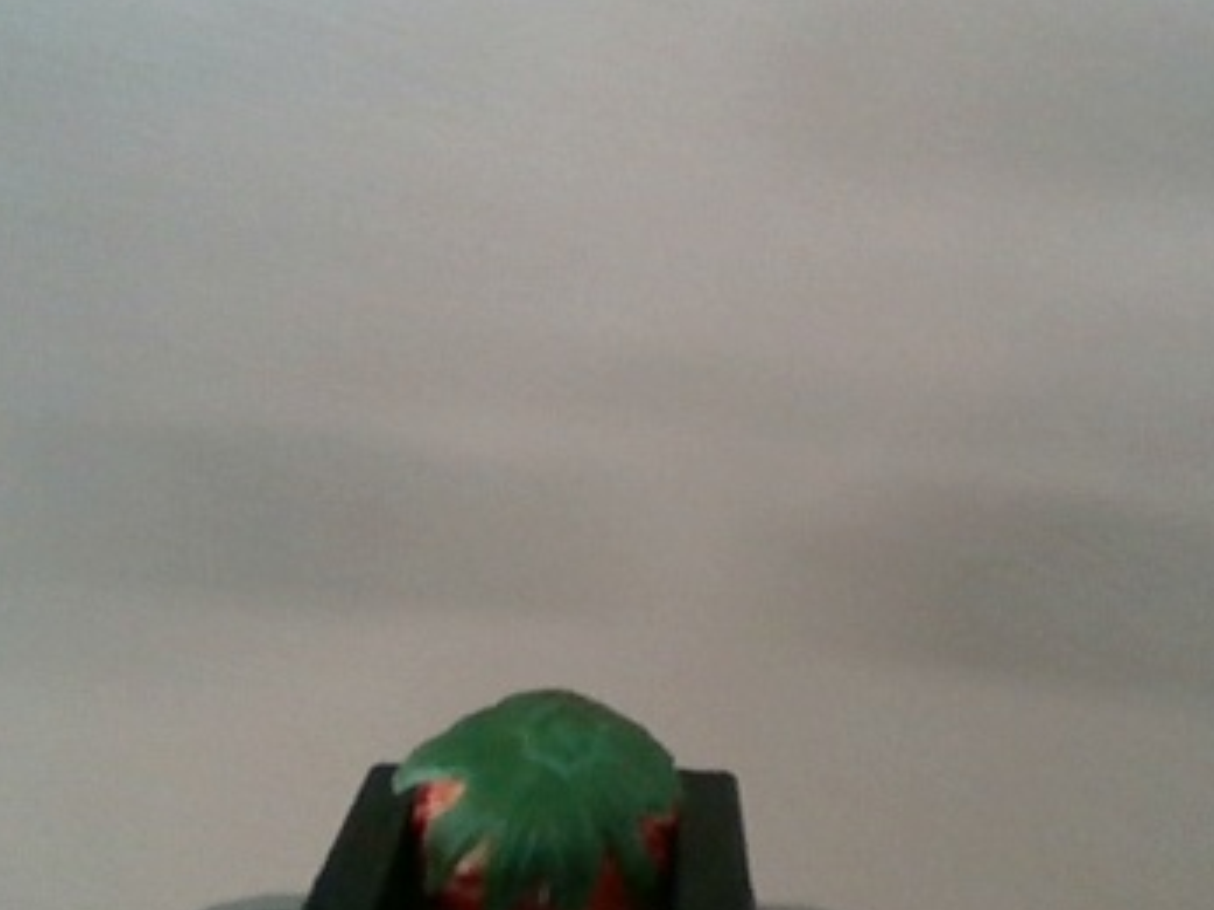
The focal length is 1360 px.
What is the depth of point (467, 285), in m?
0.240
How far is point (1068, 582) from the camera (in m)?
0.242
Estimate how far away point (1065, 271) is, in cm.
22.6
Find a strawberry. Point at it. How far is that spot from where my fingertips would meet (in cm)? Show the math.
Where the fingertips would meet: at (548, 898), depth ~ 16.4 cm
Strawberry: at (547, 792), depth ~ 14.1 cm
Ahead = object depth - fingertip depth = 14.1 - 16.4 = -2.3 cm
Right of the fingertips ~ 0.1 cm
Down from the fingertips ~ -2.0 cm
Total distance = sqrt(ahead**2 + right**2 + down**2) = sqrt((-2.3)**2 + 0.1**2 + (-2.0)**2) = 3.0 cm
